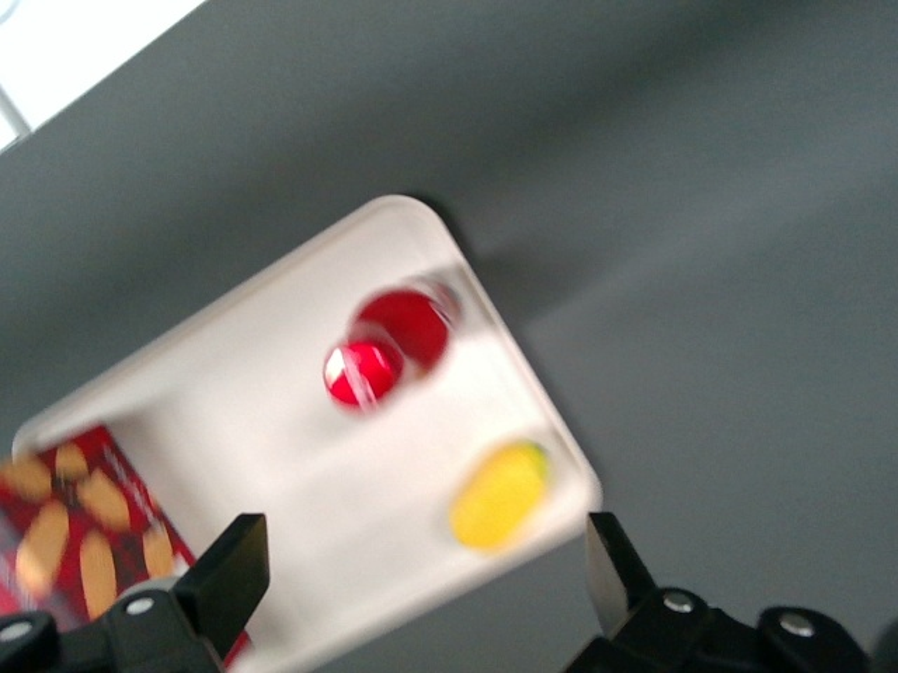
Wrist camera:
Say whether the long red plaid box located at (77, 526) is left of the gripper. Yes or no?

yes

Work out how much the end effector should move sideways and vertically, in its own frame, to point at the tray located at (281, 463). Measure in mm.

120 millimetres left, 71 millimetres down

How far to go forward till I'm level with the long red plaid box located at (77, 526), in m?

0.171 metres

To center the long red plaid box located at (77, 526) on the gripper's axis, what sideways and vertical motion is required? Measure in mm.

229 millimetres left, 89 millimetres down

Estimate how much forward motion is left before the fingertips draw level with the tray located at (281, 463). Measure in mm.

235 millimetres

